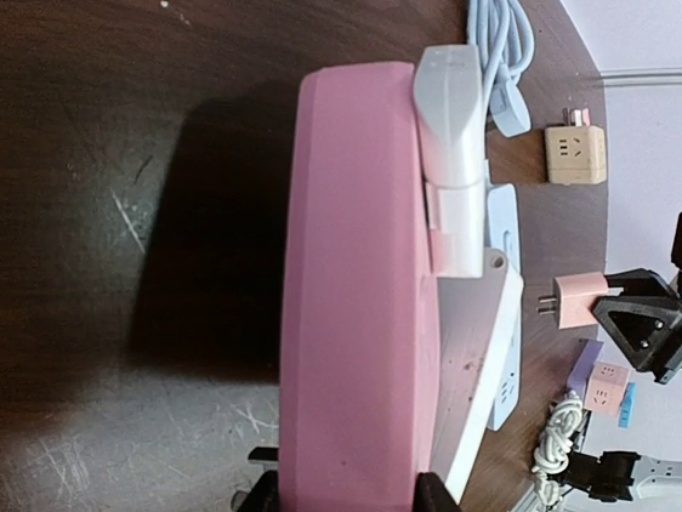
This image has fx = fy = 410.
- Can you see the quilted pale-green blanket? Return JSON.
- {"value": false}
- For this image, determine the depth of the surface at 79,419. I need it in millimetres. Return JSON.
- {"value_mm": 103}
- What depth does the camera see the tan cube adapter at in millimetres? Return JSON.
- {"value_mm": 346}
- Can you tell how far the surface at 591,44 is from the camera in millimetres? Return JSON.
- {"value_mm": 589}
